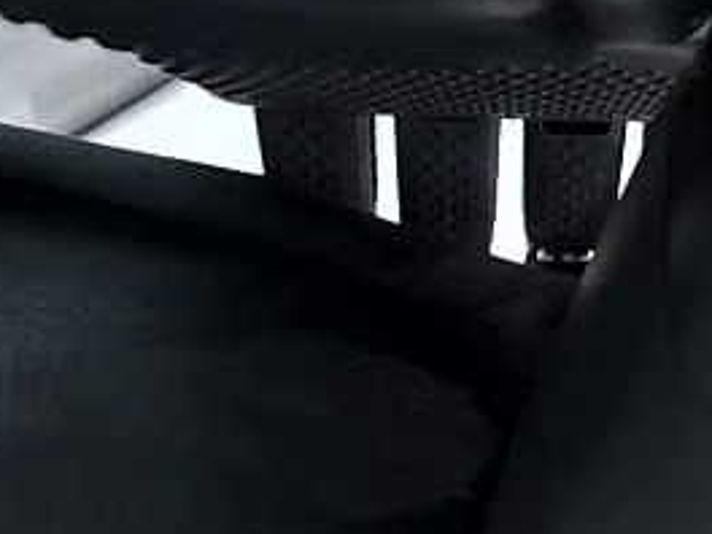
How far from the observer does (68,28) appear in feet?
0.27

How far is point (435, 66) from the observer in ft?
0.29

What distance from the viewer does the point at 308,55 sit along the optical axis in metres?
0.09

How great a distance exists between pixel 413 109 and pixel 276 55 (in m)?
0.02

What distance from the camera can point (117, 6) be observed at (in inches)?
3.02

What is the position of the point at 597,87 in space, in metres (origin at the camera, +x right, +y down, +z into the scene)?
(0.028, -0.021, 0.091)

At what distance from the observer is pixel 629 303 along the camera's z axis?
0.244ft

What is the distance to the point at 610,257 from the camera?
3.09 inches

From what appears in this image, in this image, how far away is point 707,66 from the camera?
70 mm

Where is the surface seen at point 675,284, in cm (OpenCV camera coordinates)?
(2.8, 0.2, 6.9)

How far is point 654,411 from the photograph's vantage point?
73 mm

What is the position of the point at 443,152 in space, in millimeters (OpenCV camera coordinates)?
(12, -15, 108)

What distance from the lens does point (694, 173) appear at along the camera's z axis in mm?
68
